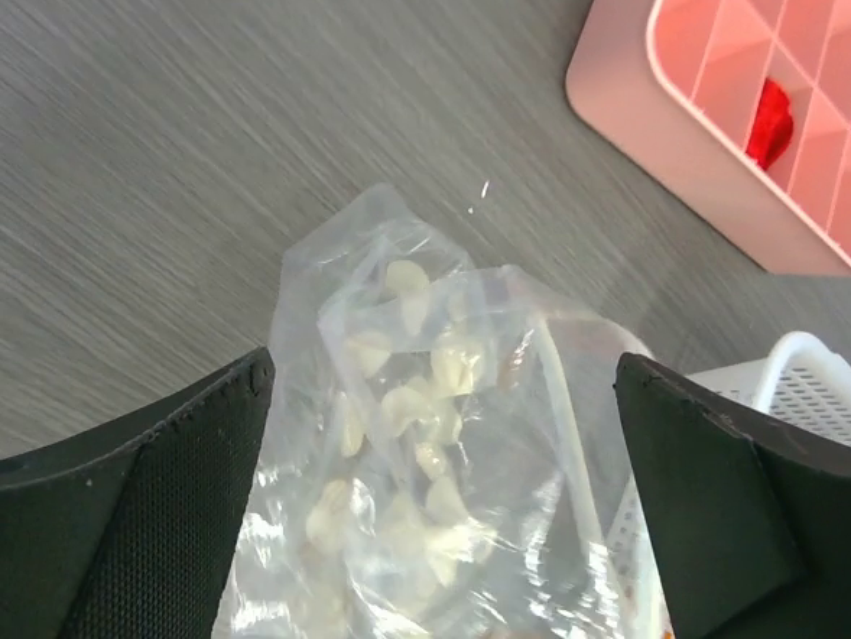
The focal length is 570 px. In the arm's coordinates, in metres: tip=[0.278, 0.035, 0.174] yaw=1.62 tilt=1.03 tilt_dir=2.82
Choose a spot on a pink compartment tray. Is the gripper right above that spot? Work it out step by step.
Pink compartment tray: pixel (685, 35)
Spot straight below the gripper: (288, 345)
Gap right in the image ≈ 0.247 m
Gap up in the image ≈ 0.205 m
Image right, in the arm's axes = (cos(yaw), sin(yaw)) = (cos(1.62), sin(1.62)) = (-0.049, 0.999)
Image up, in the arm's axes = (-sin(yaw), cos(yaw)) = (-0.999, -0.049)
Move = gap right · image right + gap up · image up = 0.247 · (-0.049, 0.999) + 0.205 · (-0.999, -0.049) = (-0.217, 0.237) m
New position = tip + move = (0.278, 0.035) + (-0.217, 0.237) = (0.061, 0.272) m
Distance to move = √((-0.217)² + 0.237²) = 0.321 m
Lined up (within 0.02 m)? 0.321 ≥ 0.02, so no
